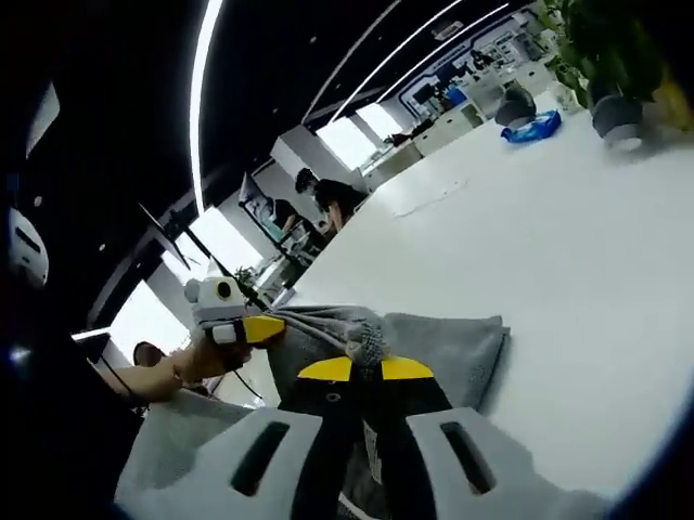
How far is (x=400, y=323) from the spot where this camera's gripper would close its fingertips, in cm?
14.7

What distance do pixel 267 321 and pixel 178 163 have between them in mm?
3660

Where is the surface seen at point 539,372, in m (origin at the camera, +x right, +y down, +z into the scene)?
(0.137, 0.091, 0.115)

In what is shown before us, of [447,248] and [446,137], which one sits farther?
[446,137]

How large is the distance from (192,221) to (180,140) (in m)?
2.246

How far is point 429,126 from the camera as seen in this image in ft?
8.332

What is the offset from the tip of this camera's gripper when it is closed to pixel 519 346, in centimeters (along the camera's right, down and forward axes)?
(12.4, 2.4, 1.9)

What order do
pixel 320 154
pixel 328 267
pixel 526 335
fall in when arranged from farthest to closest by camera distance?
pixel 320 154
pixel 328 267
pixel 526 335

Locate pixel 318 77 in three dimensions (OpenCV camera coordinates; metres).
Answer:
(-0.774, -3.276, 3.299)

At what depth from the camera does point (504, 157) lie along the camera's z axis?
1.372ft

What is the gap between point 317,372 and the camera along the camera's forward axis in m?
0.085

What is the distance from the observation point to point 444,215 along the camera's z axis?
17.49 inches

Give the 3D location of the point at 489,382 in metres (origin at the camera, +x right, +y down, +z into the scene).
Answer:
(0.107, 0.108, 0.144)

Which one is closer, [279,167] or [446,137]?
[446,137]

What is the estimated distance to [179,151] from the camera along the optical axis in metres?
2.229

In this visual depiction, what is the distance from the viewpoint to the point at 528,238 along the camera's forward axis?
0.222 m

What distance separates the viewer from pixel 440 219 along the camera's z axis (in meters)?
0.443

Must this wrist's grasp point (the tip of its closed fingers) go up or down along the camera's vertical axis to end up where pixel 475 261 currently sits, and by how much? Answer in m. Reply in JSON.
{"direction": "up", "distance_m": 0.044}

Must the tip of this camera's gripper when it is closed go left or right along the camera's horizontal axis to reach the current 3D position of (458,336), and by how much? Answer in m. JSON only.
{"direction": "right", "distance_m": 0.084}

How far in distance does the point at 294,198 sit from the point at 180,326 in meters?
3.743

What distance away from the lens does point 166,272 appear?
11.168 ft

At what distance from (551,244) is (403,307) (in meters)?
0.216

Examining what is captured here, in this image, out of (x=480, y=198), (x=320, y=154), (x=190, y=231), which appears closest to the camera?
(x=480, y=198)

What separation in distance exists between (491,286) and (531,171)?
252 millimetres

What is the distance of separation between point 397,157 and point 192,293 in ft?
10.817

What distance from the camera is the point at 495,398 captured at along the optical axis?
12.9cm
